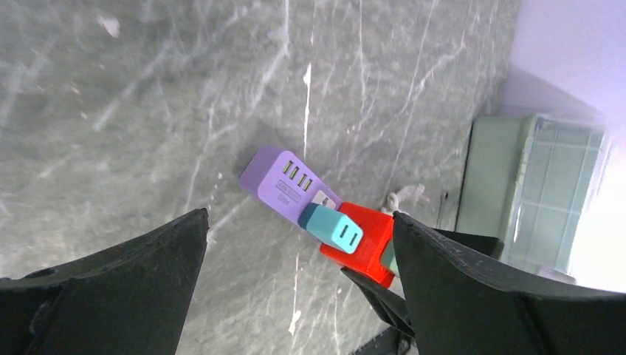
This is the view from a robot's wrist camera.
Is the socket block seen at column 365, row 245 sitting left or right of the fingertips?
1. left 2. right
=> 2
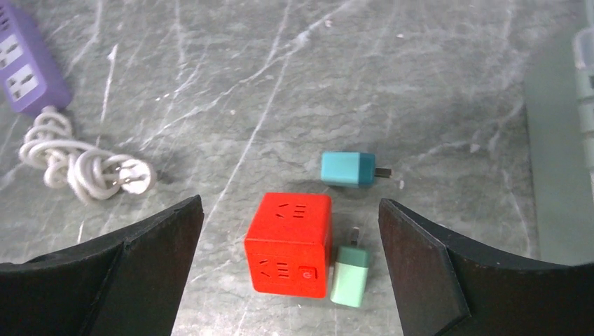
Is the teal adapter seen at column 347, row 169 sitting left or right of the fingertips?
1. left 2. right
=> 2
